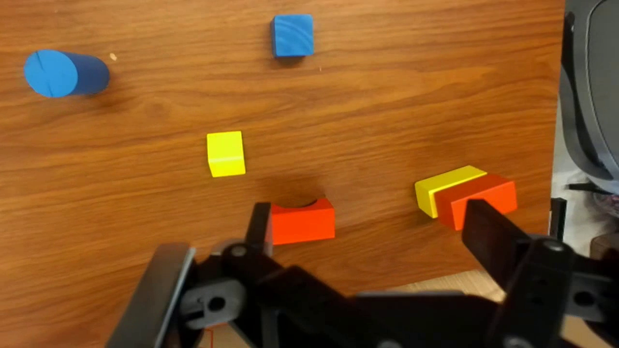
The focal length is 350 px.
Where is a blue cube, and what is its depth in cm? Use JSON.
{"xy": [291, 25], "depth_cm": 27.0}
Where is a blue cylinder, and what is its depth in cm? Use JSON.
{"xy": [63, 74], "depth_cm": 22.4}
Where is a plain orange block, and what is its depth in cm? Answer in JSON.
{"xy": [303, 224], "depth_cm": 31.9}
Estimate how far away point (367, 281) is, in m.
0.39
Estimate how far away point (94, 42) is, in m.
0.28
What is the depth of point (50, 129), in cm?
28.7
